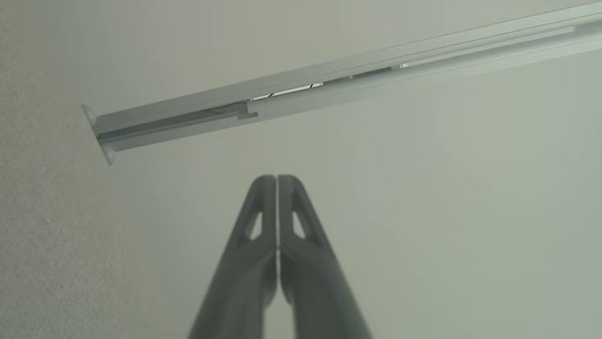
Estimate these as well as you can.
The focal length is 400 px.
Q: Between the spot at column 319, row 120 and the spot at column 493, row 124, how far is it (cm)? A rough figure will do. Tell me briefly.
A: 32 cm
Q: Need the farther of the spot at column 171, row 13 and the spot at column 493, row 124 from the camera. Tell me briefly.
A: Probably the spot at column 493, row 124.
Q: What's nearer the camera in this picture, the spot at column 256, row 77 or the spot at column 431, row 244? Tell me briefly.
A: the spot at column 256, row 77
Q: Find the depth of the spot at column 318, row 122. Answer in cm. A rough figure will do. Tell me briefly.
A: Approximately 70 cm.
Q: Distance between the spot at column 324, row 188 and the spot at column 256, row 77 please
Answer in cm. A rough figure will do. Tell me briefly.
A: Approximately 25 cm.
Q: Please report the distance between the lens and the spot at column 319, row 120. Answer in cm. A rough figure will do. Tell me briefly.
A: I'd estimate 70 cm.
